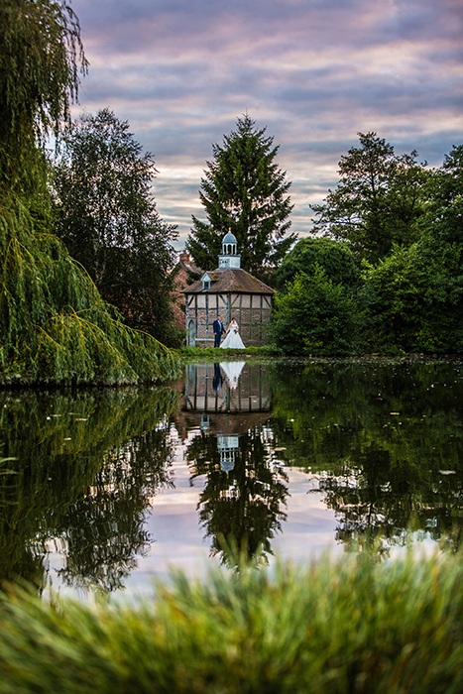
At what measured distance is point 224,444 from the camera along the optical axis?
7.57m

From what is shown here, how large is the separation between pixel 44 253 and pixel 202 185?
39.9 metres

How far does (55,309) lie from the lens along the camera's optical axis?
12789mm

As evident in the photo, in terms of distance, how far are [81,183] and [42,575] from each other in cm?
3097

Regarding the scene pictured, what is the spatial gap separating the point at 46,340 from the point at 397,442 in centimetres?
712

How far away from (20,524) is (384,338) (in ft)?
104

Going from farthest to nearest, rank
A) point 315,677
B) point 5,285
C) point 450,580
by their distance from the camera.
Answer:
point 5,285 > point 450,580 > point 315,677

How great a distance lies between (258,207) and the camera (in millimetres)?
50562

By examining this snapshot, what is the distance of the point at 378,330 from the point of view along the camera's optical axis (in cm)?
3481

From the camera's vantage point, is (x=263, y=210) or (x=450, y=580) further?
(x=263, y=210)

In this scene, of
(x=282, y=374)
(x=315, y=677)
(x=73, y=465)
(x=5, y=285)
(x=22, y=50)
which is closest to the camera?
(x=315, y=677)

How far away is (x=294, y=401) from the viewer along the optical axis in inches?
487

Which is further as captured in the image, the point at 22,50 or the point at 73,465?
the point at 22,50

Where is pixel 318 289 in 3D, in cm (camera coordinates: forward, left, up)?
(3111, -412, 274)

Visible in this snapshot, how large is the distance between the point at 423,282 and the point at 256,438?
27307 mm

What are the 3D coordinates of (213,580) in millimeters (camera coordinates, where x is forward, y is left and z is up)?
(2021, 55, -717)

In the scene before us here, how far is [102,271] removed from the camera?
32094 millimetres

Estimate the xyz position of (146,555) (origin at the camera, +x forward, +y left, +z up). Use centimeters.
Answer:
(371, 48, -118)

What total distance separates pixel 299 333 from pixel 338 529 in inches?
1083

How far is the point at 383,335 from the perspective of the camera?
113ft

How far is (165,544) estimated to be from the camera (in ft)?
12.8

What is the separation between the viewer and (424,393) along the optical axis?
13.7 metres
